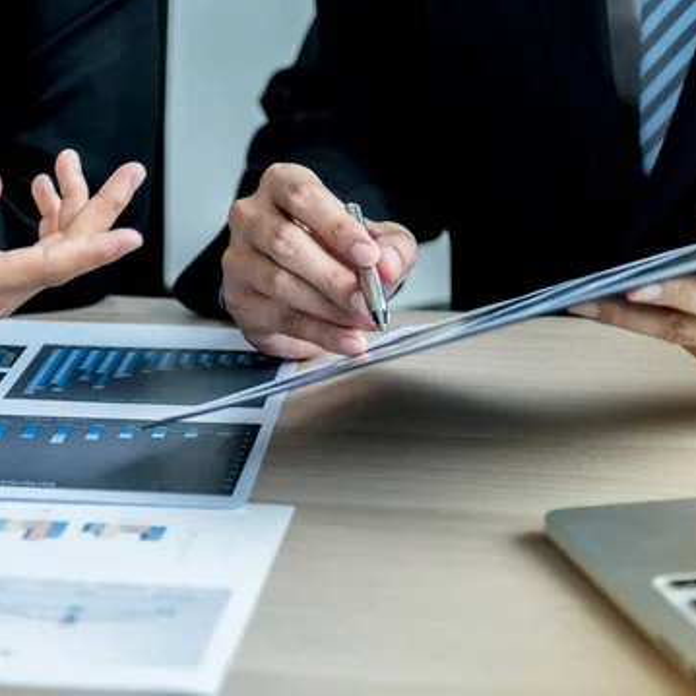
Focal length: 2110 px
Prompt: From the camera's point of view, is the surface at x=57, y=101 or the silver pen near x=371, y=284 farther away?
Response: the surface at x=57, y=101

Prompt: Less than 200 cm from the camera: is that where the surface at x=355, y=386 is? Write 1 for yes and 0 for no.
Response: 1

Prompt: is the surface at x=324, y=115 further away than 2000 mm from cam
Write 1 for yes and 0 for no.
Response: 0

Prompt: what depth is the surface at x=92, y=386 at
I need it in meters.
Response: around 1.135 m

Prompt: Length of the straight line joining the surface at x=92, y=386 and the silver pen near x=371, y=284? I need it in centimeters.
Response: around 16.5 cm

